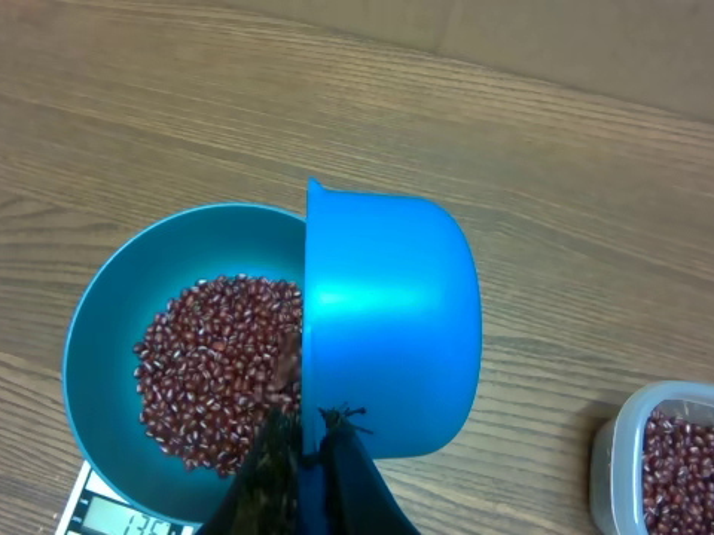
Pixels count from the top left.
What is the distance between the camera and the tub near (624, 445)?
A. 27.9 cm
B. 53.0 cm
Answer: A
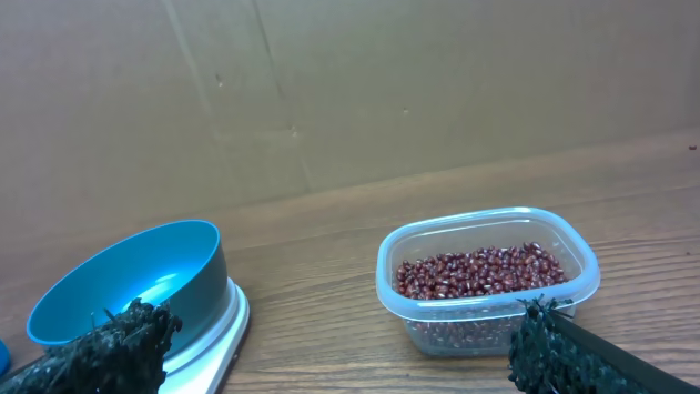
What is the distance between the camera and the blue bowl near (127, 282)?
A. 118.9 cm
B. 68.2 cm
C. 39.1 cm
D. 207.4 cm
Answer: C
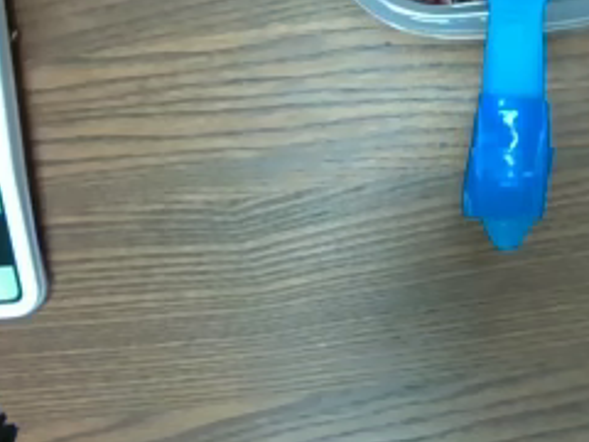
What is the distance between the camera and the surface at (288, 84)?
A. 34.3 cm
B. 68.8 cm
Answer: A
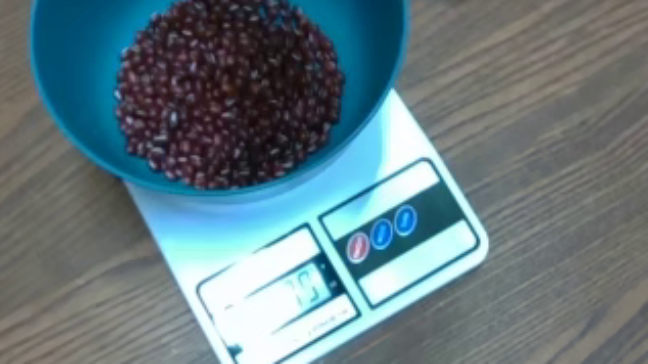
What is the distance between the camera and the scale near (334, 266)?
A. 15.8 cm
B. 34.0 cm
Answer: B
